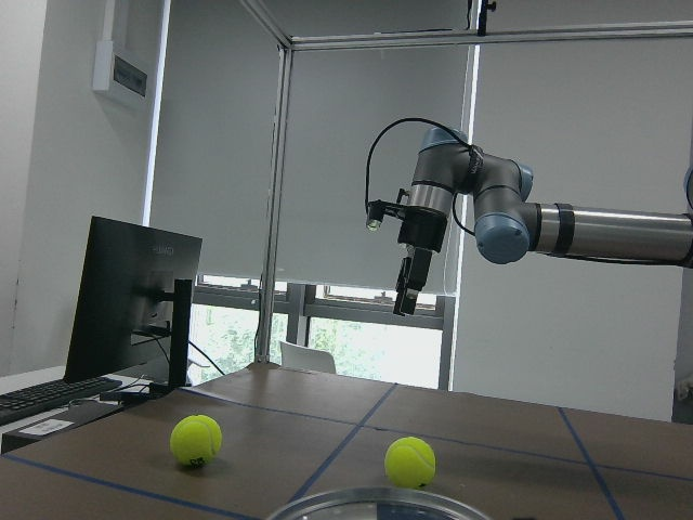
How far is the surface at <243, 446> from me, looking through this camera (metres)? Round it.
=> around 0.8 m
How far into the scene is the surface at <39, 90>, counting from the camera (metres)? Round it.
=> around 2.1 m
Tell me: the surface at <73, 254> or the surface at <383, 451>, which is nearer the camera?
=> the surface at <383, 451>
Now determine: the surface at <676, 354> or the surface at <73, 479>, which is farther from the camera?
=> the surface at <676, 354>
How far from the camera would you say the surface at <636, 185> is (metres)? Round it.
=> around 2.2 m
